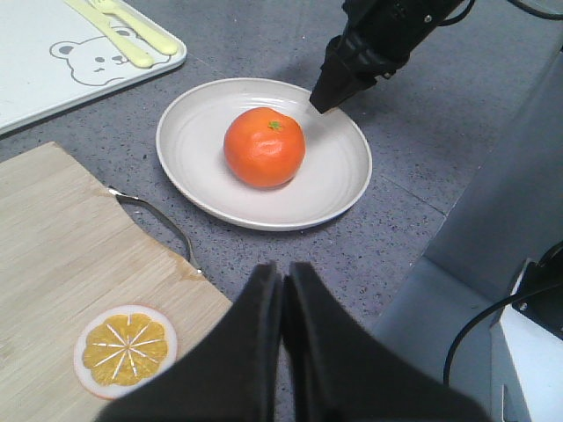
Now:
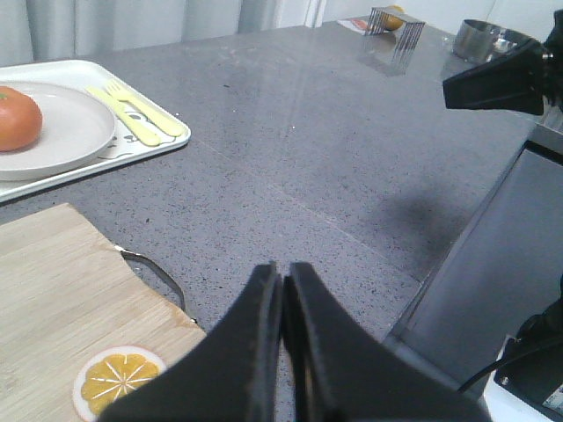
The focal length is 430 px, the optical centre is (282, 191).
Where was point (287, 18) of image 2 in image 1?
out of view
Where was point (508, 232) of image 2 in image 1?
[532, 143]
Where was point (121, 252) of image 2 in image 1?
[117, 197]
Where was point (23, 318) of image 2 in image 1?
[14, 278]
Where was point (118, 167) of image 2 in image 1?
[108, 95]
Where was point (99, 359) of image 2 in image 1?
[100, 321]
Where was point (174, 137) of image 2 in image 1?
[169, 56]
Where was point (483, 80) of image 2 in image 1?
moved
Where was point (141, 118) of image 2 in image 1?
[130, 34]
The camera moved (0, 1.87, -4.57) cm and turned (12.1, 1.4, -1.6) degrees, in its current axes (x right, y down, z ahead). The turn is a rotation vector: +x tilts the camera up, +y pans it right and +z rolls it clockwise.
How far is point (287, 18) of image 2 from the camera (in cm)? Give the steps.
In image 1: out of view, so can't triangulate
Depth ≈ 114.8 cm
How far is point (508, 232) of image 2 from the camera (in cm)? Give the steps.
In image 1: (532, 143)
Lens distortion: small
Corrected for the turn = (532, 143) rotated by (-12.1, -1.4, 1.6) degrees = (518, 241)
Shift in x = 518 − 508 = 10 px
Pixels from centre = 518 − 282 = 236 px
Depth = (focal length × move right − pixels from centre × move ahead) / shift = (430 × 0 − 236 × (-4.57)) / 10 = (0 − (-1078.52)) / 10 = 1078.52 / 10 = 107.9 cm
